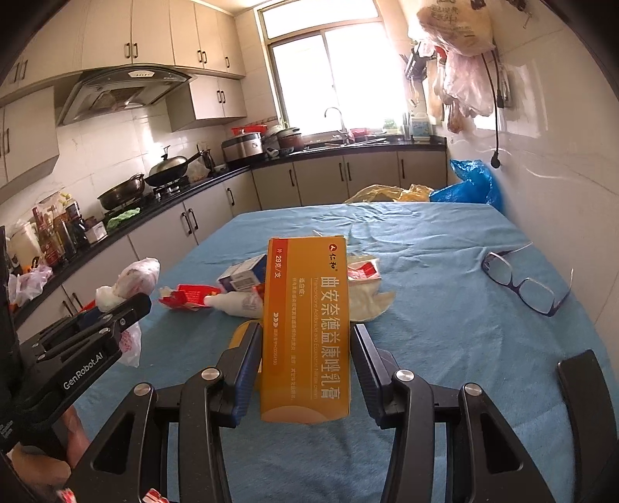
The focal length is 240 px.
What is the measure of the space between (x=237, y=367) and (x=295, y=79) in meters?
2.446

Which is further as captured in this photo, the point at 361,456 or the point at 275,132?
the point at 275,132

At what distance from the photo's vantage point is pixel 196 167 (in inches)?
63.49

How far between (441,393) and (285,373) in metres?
0.071

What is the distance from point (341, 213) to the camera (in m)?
0.523

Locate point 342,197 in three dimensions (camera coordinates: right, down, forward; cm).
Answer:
(26.2, -49.4, 162.1)

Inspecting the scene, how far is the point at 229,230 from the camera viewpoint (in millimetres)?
557

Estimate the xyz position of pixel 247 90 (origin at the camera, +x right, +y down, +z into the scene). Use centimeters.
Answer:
(-56.5, -173.4, 180.8)

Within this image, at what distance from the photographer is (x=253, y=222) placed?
57.8 cm

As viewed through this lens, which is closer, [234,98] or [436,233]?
[436,233]

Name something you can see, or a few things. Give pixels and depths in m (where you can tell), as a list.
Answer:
- glasses (536, 296)
- smooth orange cardboard box (305, 328): 0.115 m

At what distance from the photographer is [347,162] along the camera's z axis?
148.1 centimetres

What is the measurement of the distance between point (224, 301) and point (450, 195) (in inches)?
30.34

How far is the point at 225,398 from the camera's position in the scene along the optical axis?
0.068 m

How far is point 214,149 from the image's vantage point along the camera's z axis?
1977 mm

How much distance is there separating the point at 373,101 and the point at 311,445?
7.399 ft

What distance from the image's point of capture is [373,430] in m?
0.136

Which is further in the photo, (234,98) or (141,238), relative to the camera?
(234,98)
